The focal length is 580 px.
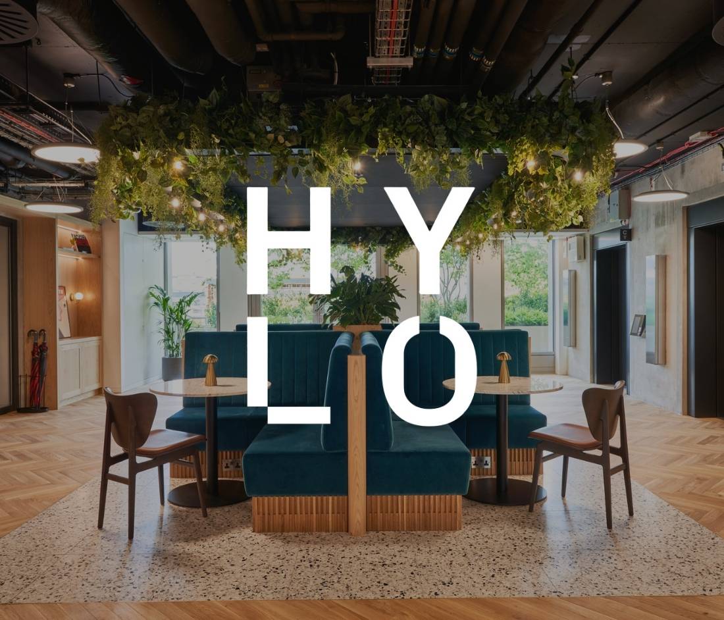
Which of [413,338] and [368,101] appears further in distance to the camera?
[413,338]

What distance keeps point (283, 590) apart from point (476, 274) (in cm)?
937

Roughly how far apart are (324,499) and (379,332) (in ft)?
6.99

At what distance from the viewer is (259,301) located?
11.4 meters

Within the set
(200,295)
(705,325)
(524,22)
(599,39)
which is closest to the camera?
(524,22)

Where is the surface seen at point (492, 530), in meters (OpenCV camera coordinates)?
(0.78, 1.32, 3.49)

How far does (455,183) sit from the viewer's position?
4.93 metres

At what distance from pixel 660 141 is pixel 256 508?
550cm

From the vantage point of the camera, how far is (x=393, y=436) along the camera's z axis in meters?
3.76

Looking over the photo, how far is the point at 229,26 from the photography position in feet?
11.1

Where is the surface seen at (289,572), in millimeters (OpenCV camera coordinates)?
(-371, 1337, 2969)

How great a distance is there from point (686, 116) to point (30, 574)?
6379 millimetres

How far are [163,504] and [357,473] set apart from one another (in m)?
1.45

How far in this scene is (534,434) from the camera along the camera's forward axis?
385cm

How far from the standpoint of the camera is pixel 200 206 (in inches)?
273

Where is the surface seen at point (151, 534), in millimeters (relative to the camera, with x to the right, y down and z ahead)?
(-1245, 1327, 3439)

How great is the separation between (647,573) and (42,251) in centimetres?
777

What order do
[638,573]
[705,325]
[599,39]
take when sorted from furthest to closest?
[705,325]
[599,39]
[638,573]

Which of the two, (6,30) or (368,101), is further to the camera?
(368,101)

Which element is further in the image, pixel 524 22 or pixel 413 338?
pixel 413 338

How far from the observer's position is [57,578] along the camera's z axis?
9.49ft

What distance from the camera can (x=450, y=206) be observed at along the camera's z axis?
4.01 metres

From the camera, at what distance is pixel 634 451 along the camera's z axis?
5.36 metres
